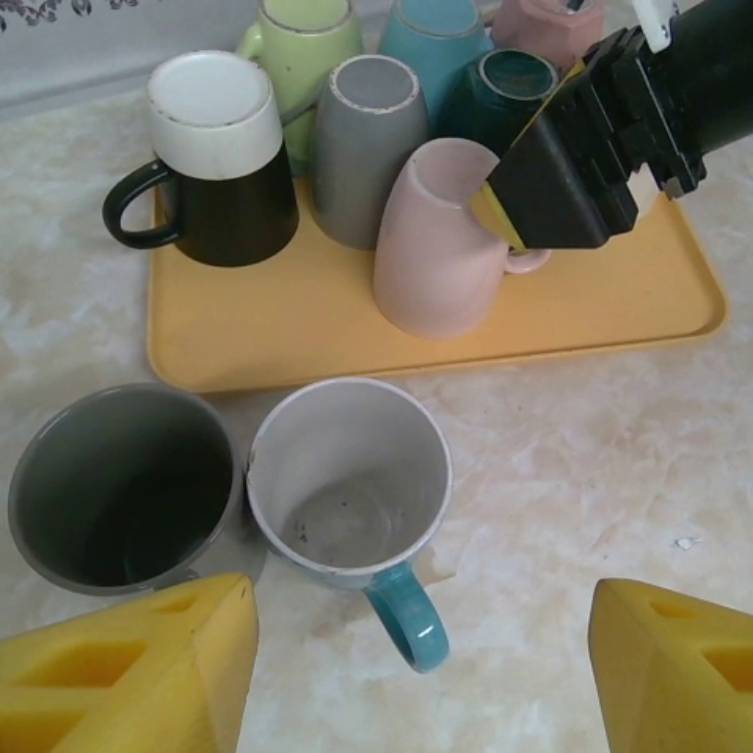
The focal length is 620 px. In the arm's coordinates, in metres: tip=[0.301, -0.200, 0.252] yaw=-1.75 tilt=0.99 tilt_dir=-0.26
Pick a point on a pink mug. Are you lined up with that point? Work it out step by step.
Pink mug: at (433, 236)
Where the gripper would land if lowered straight down: (357, 699)
Offset right in the picture ≈ 0.023 m
Offset up in the picture ≈ 0.217 m
Picture right, in the arm's axes = (cos(yaw), sin(yaw)) = (cos(-1.75), sin(-1.75)) = (-0.178, -0.984)
Picture up, in the arm's axes = (-sin(yaw), cos(yaw)) = (0.984, -0.178)
Move = offset right × picture right + offset up × picture up = 0.023 × (-0.178, -0.984) + 0.217 × (0.984, -0.178) = (0.209, -0.061) m
Target = tip + move = (0.301, -0.200) + (0.209, -0.061) = (0.510, -0.261) m
Length of the move = √(0.209² + (-0.061)²) = 0.218 m
Lined up (within 0.02 m)? 0.218 ≥ 0.02, so no
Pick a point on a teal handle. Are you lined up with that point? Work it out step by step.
Teal handle: at (408, 618)
Where the gripper would land if lowered straight down: (357, 699)
Offset right in the picture ≈ 0.014 m
Offset up in the picture ≈ 0.024 m
Picture right, in the arm's axes = (cos(yaw), sin(yaw)) = (cos(-1.75), sin(-1.75)) = (-0.178, -0.984)
Picture up, in the arm's axes = (-sin(yaw), cos(yaw)) = (0.984, -0.178)
Move = offset right × picture right + offset up × picture up = 0.014 × (-0.178, -0.984) + 0.024 × (0.984, -0.178) = (0.021, -0.018) m
Target = tip + move = (0.301, -0.200) + (0.021, -0.018) = (0.322, -0.218) m
Length of the move = √(0.021² + (-0.018)²) = 0.028 m
Lined up (within 0.02 m)? 0.028 ≥ 0.02, so no
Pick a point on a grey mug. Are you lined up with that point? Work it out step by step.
Grey mug: at (124, 488)
Where the gripper would land if lowered straight down: (357, 699)
Offset right in the picture ≈ -0.115 m
Offset up in the picture ≈ 0.082 m
Picture right, in the arm's axes = (cos(yaw), sin(yaw)) = (cos(-1.75), sin(-1.75)) = (-0.178, -0.984)
Picture up, in the arm's axes = (-sin(yaw), cos(yaw)) = (0.984, -0.178)
Move = offset right × picture right + offset up × picture up = -0.115 × (-0.178, -0.984) + 0.082 × (0.984, -0.178) = (0.101, 0.099) m
Target = tip + move = (0.301, -0.200) + (0.101, 0.099) = (0.402, -0.101) m
Length of the move = √(0.101² + 0.099²) = 0.141 m
Lined up (within 0.02 m)? 0.141 ≥ 0.02, so no
